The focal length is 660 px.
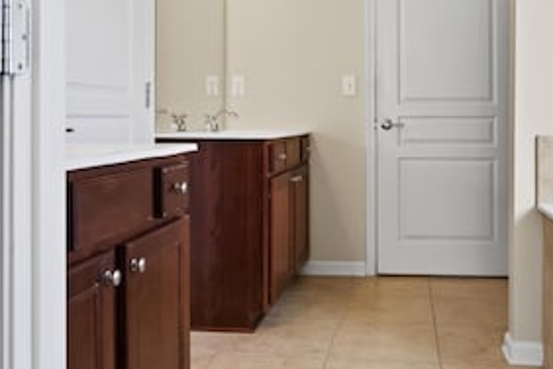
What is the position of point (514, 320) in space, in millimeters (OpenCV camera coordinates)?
(937, 532, 2529)

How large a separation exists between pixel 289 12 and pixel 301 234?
53.0 inches

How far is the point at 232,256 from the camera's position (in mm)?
2942

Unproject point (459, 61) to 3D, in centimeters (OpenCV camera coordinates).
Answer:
(110, -74, 384)

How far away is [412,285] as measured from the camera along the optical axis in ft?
12.4

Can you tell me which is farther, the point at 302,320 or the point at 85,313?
the point at 302,320

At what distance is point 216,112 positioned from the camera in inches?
152

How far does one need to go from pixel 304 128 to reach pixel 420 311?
1.35 m

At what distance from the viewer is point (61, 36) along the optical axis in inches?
32.1

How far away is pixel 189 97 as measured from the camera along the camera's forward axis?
10.9 ft

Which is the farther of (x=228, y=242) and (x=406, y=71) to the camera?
(x=406, y=71)

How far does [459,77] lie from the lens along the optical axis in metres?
3.84

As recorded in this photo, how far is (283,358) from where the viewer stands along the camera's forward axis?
265 cm

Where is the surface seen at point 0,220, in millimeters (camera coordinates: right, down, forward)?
(-289, 37, 729)

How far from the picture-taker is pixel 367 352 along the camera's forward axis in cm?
269

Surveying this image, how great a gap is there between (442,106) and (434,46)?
14.5 inches

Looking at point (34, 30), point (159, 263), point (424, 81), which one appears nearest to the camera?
point (34, 30)

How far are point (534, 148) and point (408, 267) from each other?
162 cm

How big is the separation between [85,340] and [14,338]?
1.66 feet

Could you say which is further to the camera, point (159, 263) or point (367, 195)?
point (367, 195)

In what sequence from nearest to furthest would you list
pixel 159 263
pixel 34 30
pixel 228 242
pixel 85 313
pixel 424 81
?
1. pixel 34 30
2. pixel 85 313
3. pixel 159 263
4. pixel 228 242
5. pixel 424 81

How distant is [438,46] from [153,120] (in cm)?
194

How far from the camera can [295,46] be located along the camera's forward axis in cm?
399
